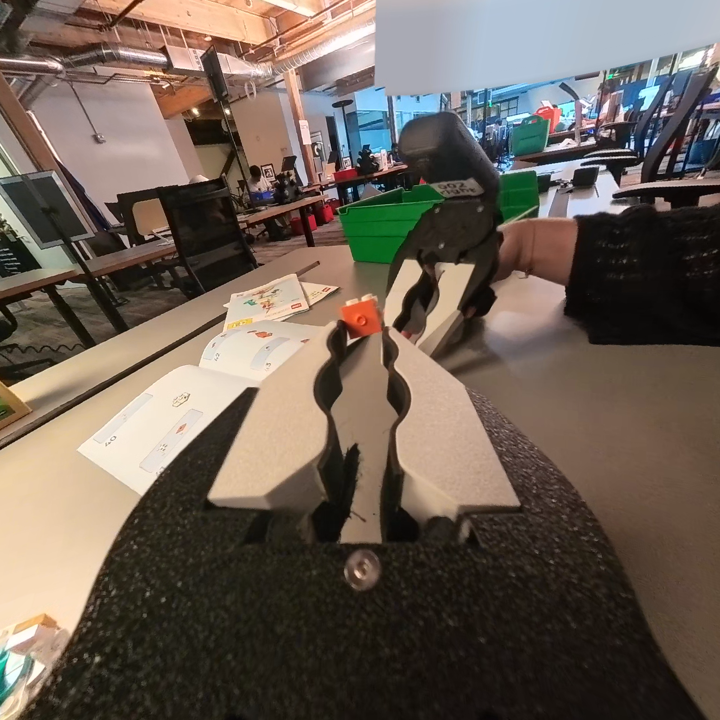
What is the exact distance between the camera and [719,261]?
228 mm

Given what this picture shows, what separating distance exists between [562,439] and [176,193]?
2.15 metres

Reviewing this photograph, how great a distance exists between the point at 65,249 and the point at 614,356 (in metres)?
6.81

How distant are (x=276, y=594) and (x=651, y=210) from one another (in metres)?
0.36

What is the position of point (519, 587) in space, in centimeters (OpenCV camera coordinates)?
(2.5, 3.6, 4.8)

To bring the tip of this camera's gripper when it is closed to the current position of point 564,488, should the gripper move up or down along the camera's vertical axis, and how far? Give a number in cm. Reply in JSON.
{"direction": "down", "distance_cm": 4.3}

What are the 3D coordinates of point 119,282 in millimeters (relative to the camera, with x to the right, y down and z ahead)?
(-2725, -873, 3422)

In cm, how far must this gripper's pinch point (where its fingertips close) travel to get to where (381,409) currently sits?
10.7

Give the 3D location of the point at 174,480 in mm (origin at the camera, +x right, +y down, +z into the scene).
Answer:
(-41, 27, 68)

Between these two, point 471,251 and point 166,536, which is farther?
point 471,251

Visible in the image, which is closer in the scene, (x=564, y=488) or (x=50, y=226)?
(x=564, y=488)

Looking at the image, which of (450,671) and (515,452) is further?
(515,452)

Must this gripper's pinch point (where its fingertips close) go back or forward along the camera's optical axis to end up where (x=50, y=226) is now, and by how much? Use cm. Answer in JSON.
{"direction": "forward", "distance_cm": 134.8}

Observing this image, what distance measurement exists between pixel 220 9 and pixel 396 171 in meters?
3.99

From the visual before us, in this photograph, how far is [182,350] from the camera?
16.06 inches

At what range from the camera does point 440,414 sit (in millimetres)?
86

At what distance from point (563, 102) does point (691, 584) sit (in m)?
6.38

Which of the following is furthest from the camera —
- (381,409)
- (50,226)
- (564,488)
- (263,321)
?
(50,226)

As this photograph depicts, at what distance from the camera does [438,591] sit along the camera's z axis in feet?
0.15

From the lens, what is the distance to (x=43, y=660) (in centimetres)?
13.7

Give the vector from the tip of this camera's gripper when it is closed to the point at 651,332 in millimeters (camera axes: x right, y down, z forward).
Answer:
(241, -8, 97)

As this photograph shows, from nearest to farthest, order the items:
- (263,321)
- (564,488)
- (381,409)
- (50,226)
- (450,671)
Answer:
(450,671)
(564,488)
(381,409)
(263,321)
(50,226)

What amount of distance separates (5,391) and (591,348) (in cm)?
57.7

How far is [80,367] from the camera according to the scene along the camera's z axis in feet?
1.39

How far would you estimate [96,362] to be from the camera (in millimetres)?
429

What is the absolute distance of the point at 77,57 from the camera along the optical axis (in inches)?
152.50

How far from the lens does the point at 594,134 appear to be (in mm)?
3442
